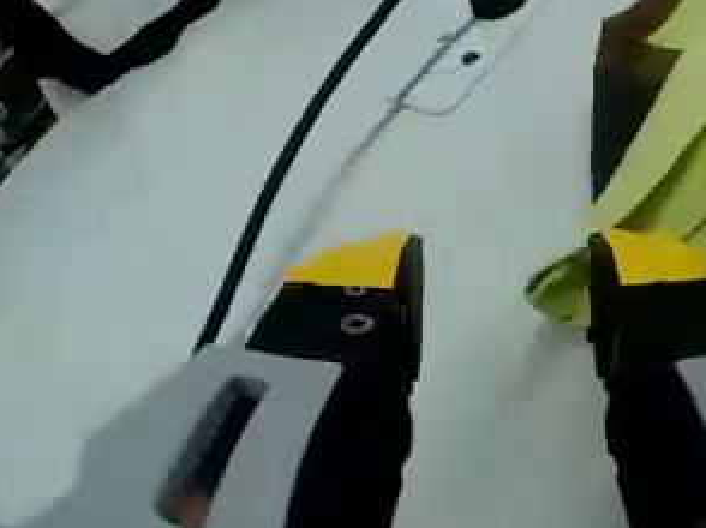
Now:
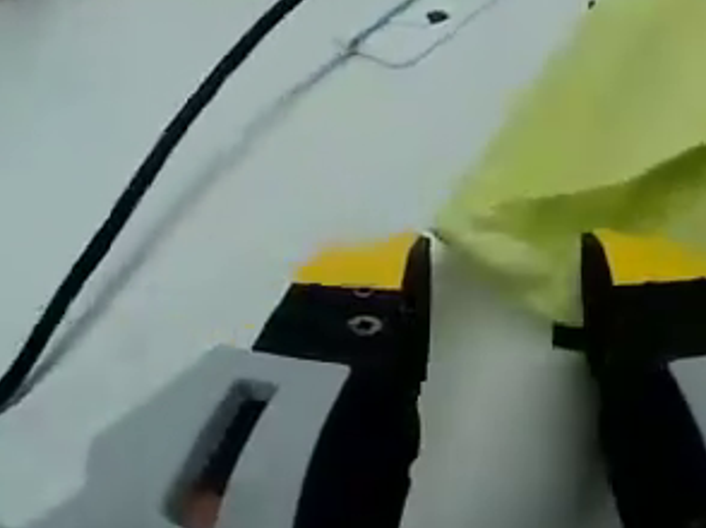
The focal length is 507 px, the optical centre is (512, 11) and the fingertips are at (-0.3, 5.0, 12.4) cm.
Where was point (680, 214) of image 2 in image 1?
[705, 219]
